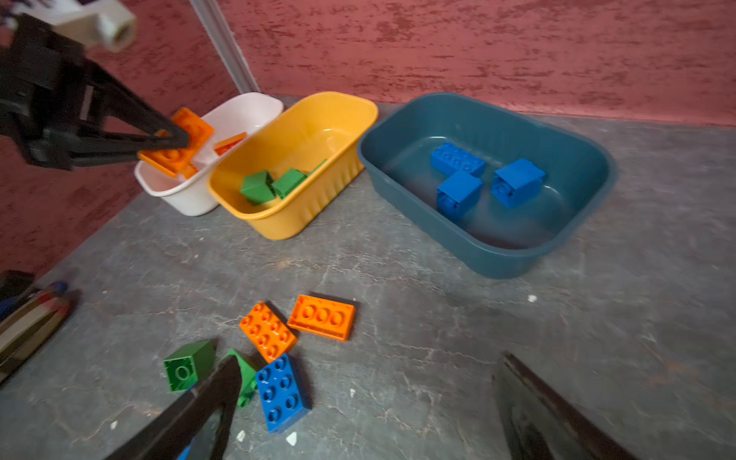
Given the blue brick seen at (450, 160) and the studs-up orange brick seen at (269, 334), which one is farther from the end-effector's fingertips? -> The blue brick
Taking the studs-up orange brick seen at (269, 334) as the fixed target, in which direction, right or left, must the blue lego seen at (517, 179) travel within the frame? -> Left
Advancing 40 centimetres: do the gripper fingertips pass the blue lego seen at (517, 179)? (Y/N) -> Y
Vertically in the frame, which direction is the studs-up orange brick seen at (269, 334) from the blue lego seen at (517, 179): down or up? -> Down
